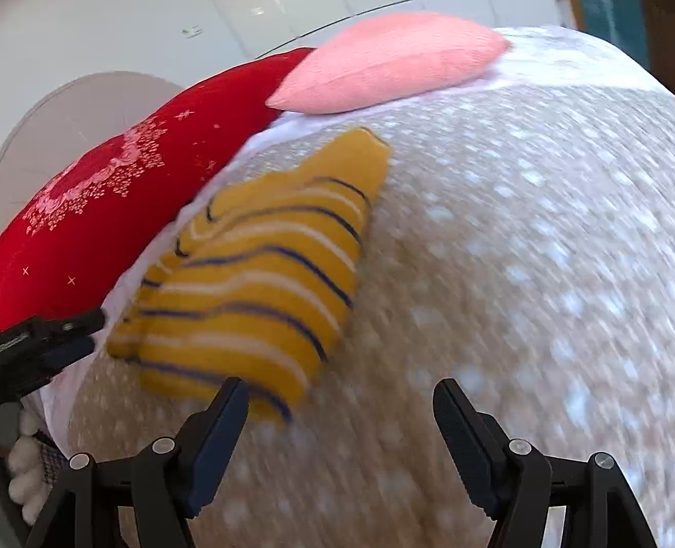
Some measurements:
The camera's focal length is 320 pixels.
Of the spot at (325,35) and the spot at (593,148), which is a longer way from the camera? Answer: The spot at (325,35)
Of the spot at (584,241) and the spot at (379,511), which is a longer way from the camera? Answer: The spot at (584,241)
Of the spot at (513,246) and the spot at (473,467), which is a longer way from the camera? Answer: The spot at (513,246)
